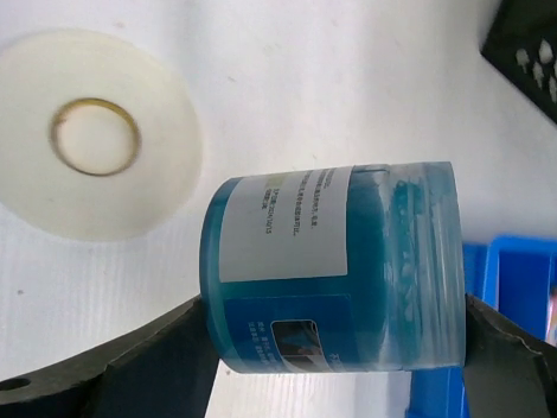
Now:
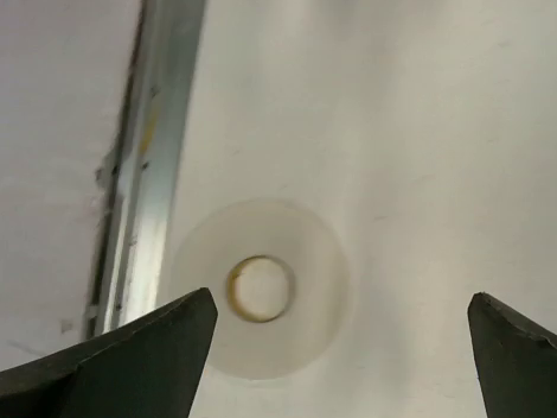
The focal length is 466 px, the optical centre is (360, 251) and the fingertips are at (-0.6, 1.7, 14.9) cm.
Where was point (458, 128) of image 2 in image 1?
[303, 5]
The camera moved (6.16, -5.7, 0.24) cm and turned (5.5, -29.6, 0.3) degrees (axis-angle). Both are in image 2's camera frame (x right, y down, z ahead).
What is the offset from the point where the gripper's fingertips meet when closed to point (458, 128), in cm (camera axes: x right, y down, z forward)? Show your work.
Match in image 1: (303, 5)
Lens distortion: small
Without the rotation = (303, 5) rotated by (-5.5, 29.6, -0.3) degrees = (550, 45)
Shift in x = 550 - 458 = 92 px
Pixels from centre = 550 - 360 = 190 px
Depth = (focal length * move right - pixels from centre * move ahead) / shift = (466 * 6.16 - 190 * 0.24) / 92 = (2870.56 - 45.6) / 92 = 2824.96 / 92 = 30.7 cm
Right of the camera = (x - centre x) * depth / focal length = (458 - 360) * 30.7 / 466 = 6.5 cm
Down from the camera = (y - centre y) * depth / focal length = (128 - 251) * 30.7 / 466 = -8.1 cm
Offset = (right, down, depth) - fingertips = (6.5, -8.1, 30.7) - (-0.6, 1.7, 14.9) = (7.1, -9.8, 15.8) cm
Between the fingers? no
